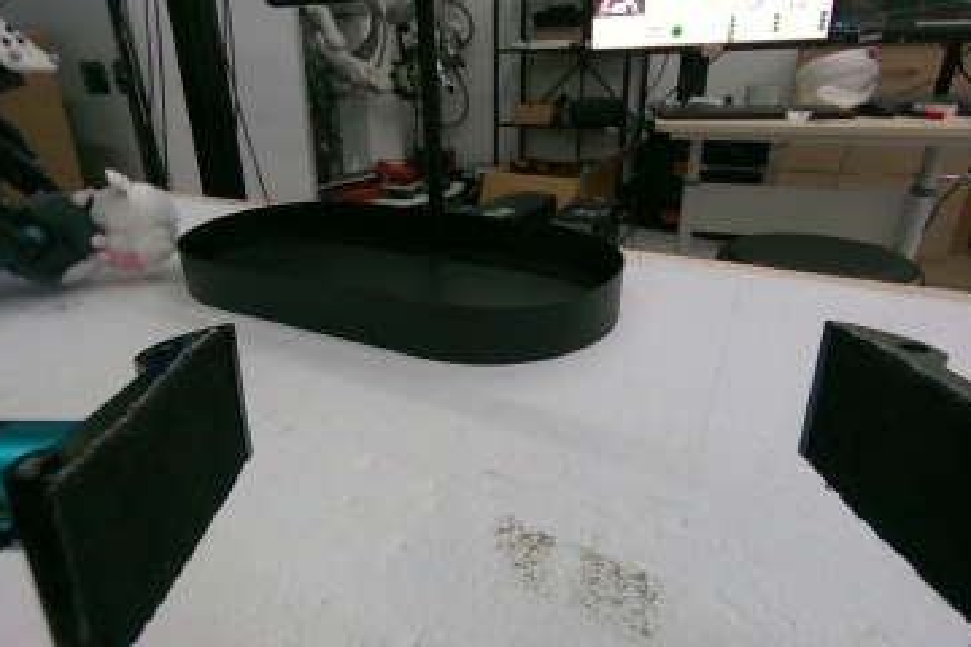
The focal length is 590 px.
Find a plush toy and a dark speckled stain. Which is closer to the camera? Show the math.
Plush toy: pixel (63, 235), depth ≈ 36.0 cm
Dark speckled stain: pixel (573, 575), depth ≈ 16.6 cm
Compare the depths: 16.6 < 36.0
Closer to the camera: dark speckled stain
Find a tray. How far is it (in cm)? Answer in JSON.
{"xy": [446, 287], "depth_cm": 37.6}
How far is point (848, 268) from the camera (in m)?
0.958
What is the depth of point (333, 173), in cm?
309.5
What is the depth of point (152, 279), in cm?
40.4
